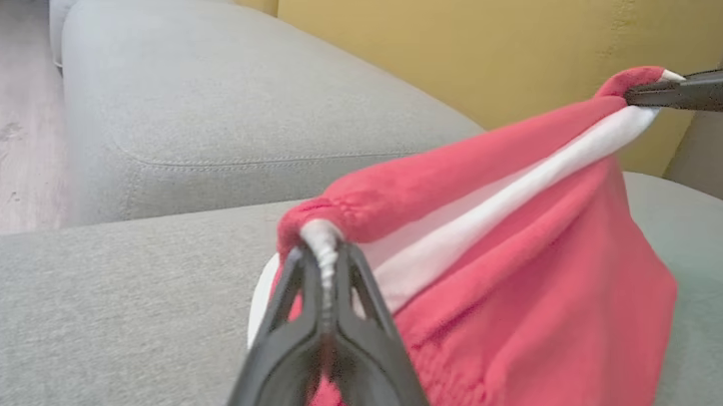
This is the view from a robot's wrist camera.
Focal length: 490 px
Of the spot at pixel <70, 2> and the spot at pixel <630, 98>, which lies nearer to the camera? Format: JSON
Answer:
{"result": "spot at pixel <630, 98>"}
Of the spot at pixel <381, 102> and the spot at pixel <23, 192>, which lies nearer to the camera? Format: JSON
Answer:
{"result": "spot at pixel <381, 102>"}
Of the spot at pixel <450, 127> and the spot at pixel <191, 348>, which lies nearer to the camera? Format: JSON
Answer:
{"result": "spot at pixel <191, 348>"}
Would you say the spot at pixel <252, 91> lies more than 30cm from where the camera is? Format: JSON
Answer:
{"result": true}
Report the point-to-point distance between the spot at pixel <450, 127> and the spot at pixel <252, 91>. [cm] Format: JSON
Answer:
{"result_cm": 27.8}
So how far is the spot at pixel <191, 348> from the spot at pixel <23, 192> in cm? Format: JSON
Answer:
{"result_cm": 98.5}
